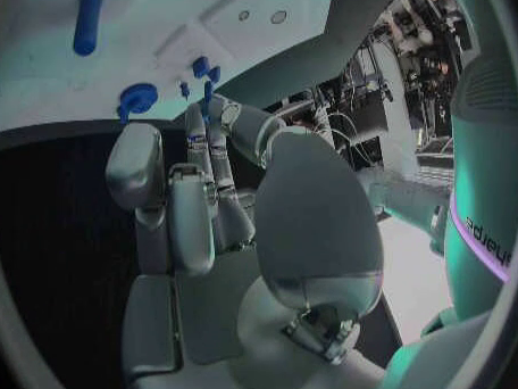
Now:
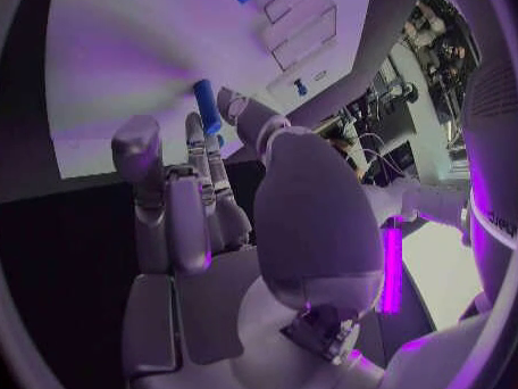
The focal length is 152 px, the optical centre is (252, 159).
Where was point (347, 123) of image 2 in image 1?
[319, 107]
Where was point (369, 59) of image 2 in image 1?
[347, 26]
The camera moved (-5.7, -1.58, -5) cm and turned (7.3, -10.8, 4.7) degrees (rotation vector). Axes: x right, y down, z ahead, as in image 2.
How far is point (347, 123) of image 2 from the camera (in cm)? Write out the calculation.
In image 1: (319, 107)
Lens distortion: too large to triangulate
Depth: about 146.2 cm
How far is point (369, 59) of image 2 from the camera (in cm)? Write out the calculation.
In image 1: (347, 26)
Lens distortion: too large to triangulate
Depth: about 26.4 cm
